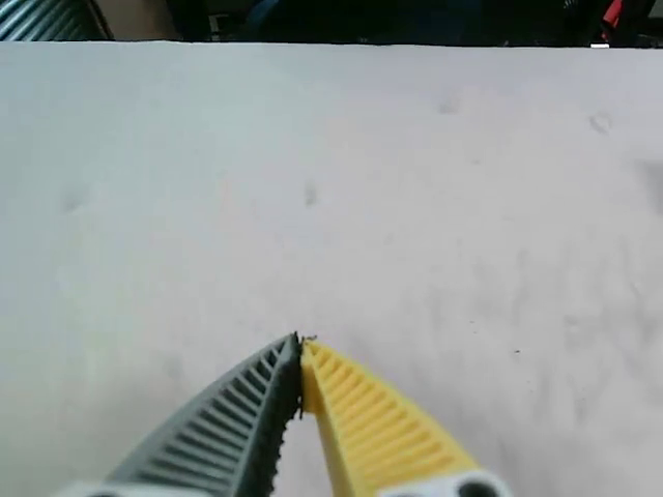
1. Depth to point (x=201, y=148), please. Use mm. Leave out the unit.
314
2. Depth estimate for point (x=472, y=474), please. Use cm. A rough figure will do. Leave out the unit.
7
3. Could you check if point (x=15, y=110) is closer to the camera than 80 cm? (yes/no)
Yes.
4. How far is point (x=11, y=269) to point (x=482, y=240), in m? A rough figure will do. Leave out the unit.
0.25
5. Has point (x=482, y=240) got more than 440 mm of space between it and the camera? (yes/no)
No.
